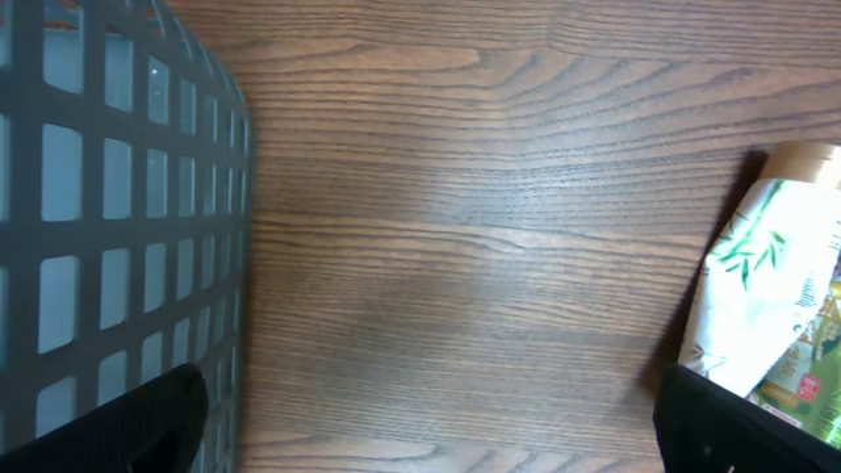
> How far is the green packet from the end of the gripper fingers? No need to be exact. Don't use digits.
Thirty centimetres
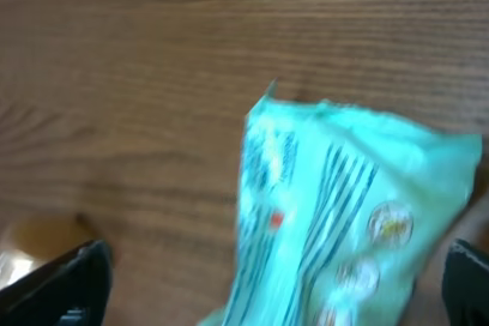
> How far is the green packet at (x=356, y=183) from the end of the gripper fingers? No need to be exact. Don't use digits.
Four centimetres
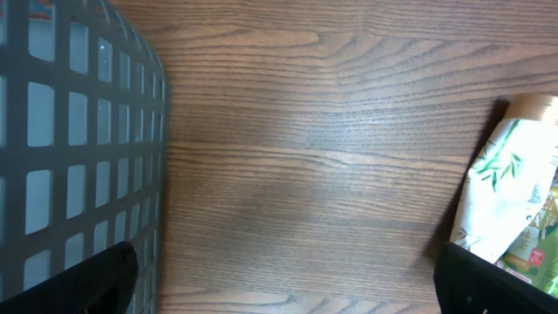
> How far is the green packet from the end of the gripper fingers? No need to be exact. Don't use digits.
Thirty centimetres
